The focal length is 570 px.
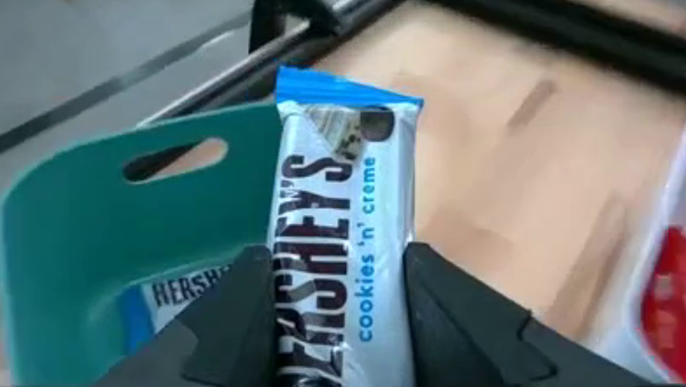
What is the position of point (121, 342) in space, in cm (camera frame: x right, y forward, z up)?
(-9.5, 23.6, -6.4)

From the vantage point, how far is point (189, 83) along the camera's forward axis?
183.3 centimetres

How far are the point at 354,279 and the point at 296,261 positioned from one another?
1.1cm

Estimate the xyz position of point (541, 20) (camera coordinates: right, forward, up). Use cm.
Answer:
(16.4, 48.7, 14.5)

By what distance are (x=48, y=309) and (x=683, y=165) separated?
0.265 metres

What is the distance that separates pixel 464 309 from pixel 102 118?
69.17 inches

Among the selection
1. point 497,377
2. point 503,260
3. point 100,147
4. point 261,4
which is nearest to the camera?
point 497,377

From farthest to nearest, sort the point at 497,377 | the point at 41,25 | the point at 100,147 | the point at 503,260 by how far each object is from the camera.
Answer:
the point at 41,25, the point at 503,260, the point at 100,147, the point at 497,377

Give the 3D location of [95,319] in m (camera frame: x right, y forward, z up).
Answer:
(-0.108, 0.240, -0.055)

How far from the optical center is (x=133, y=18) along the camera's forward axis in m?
2.071

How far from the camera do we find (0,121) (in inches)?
61.86

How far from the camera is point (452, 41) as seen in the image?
47.4cm

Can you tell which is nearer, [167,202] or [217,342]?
[217,342]

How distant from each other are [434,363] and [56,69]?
200.8 cm

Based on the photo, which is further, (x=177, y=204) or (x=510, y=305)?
(x=177, y=204)

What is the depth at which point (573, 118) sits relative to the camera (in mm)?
417

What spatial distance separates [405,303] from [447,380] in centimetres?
1.8

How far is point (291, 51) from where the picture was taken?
0.400m

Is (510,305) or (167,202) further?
(167,202)

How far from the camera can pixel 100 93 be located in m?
1.730

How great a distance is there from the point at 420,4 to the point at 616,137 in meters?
0.205

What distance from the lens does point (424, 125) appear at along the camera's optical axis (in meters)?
0.387

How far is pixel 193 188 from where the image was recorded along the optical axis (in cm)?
25.0
